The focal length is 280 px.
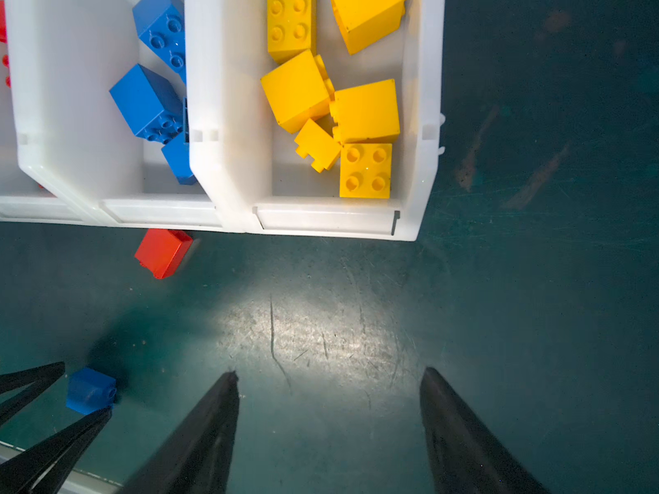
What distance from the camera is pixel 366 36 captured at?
184 mm

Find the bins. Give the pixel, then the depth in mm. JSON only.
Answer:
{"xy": [332, 223], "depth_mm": 183}

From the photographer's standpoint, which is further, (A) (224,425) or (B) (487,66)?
(B) (487,66)

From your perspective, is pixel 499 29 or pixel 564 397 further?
pixel 564 397

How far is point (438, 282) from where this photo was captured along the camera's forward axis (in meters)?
0.22

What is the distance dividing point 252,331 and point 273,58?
21.1 cm

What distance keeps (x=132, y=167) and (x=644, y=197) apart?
381 millimetres

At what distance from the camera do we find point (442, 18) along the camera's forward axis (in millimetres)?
123

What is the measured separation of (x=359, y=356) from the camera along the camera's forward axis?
0.772ft

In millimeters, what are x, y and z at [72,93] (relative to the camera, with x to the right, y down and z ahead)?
(-174, -97, 177)

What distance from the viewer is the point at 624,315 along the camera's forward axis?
7.92 inches

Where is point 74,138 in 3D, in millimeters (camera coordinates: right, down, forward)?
(-174, -70, 181)

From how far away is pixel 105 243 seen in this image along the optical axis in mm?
258

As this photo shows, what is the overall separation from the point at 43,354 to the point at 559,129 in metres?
0.50

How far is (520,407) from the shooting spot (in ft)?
0.73

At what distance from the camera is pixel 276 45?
186 millimetres

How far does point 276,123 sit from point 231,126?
0.07m

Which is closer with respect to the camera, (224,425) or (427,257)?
(224,425)
